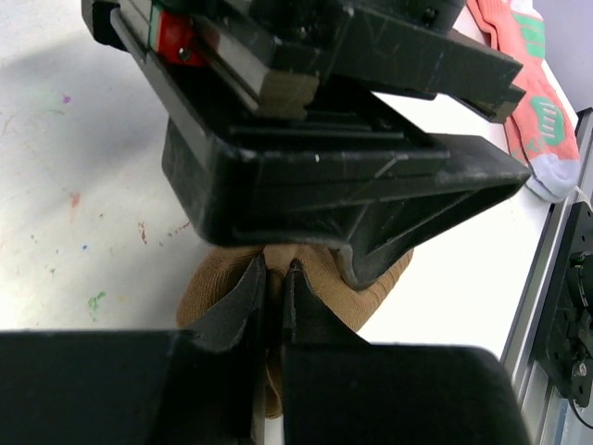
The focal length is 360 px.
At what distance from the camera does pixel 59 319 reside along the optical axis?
126 mm

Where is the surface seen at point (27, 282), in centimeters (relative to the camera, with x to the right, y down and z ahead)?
(-9.2, 2.0, 12.3)

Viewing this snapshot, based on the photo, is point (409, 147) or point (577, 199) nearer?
point (409, 147)

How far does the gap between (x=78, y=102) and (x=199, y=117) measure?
12.7 cm

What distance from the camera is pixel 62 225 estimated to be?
5.22 inches

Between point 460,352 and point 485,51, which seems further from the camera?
point 485,51

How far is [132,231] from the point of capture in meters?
0.145

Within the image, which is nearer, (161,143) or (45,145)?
(45,145)

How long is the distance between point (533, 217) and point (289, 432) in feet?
1.224

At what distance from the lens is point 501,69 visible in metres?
0.083

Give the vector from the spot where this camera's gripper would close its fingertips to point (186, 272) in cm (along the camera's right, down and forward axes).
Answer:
(-4.0, 0.2, 0.4)

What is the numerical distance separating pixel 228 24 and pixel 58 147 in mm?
118

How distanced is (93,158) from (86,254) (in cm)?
3.8

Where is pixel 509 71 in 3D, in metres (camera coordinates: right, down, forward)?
(0.051, -0.037, 0.086)

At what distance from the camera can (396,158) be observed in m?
0.063

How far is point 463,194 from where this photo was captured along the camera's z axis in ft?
0.335

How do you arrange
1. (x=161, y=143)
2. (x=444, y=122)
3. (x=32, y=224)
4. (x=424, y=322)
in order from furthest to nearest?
(x=444, y=122) > (x=424, y=322) > (x=161, y=143) > (x=32, y=224)

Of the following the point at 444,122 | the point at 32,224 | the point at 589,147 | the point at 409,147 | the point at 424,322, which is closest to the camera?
the point at 409,147

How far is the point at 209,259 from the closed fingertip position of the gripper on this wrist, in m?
0.029

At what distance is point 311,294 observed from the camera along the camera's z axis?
0.344 feet

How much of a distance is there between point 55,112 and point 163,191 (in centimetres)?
5.0

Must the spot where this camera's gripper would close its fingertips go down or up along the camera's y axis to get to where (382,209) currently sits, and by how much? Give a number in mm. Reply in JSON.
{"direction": "up", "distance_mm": 22}

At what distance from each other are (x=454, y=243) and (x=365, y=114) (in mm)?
214

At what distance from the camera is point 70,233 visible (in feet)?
0.438

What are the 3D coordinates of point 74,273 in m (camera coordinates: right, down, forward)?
(-0.081, 0.018, 0.131)

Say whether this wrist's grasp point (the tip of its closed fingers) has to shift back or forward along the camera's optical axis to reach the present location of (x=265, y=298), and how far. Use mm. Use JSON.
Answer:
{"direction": "back", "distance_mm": 49}

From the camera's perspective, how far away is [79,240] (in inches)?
5.30
